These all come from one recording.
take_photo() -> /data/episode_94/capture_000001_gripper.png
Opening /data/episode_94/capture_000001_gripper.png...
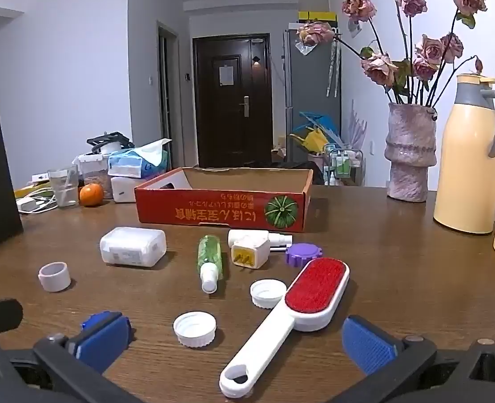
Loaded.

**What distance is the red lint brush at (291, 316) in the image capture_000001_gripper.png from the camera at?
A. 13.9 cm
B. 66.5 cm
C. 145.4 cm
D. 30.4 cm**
D. 30.4 cm

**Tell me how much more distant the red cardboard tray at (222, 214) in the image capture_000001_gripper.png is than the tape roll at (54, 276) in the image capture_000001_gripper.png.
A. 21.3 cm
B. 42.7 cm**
A. 21.3 cm

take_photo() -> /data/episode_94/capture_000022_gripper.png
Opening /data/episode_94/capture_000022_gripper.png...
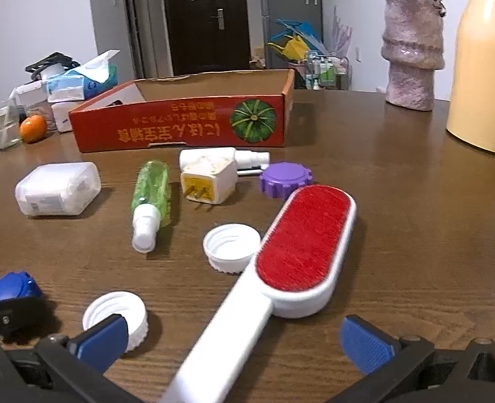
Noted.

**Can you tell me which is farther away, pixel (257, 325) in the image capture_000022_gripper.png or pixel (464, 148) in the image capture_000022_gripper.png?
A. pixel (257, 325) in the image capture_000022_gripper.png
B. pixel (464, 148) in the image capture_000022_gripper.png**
B. pixel (464, 148) in the image capture_000022_gripper.png

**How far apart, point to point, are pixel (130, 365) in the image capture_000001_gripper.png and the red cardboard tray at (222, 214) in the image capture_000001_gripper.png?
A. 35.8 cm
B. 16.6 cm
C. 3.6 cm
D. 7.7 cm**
A. 35.8 cm

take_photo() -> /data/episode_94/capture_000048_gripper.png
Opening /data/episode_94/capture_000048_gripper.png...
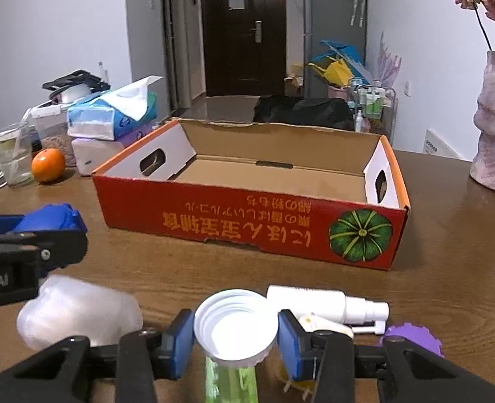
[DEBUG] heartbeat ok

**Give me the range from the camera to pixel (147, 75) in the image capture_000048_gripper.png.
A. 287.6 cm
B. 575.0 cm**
A. 287.6 cm

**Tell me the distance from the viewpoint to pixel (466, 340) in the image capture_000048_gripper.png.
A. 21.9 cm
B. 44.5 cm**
A. 21.9 cm

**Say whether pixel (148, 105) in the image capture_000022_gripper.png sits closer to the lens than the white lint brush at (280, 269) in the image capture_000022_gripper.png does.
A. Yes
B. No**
B. No

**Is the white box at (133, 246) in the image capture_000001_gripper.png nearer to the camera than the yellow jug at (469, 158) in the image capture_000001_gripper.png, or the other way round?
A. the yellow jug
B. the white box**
B. the white box

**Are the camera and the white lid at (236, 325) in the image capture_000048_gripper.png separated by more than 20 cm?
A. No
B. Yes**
A. No

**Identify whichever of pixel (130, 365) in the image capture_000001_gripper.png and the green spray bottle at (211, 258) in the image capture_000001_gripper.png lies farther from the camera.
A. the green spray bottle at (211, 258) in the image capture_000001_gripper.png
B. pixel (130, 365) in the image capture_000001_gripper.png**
A. the green spray bottle at (211, 258) in the image capture_000001_gripper.png

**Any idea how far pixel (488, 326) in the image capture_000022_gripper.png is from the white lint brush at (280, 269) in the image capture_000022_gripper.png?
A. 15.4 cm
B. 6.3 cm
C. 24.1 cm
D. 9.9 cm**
A. 15.4 cm

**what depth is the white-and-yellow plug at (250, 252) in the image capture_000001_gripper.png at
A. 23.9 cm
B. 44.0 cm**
B. 44.0 cm

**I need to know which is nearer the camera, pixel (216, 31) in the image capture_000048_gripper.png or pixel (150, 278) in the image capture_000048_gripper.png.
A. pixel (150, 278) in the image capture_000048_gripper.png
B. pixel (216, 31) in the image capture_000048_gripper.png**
A. pixel (150, 278) in the image capture_000048_gripper.png

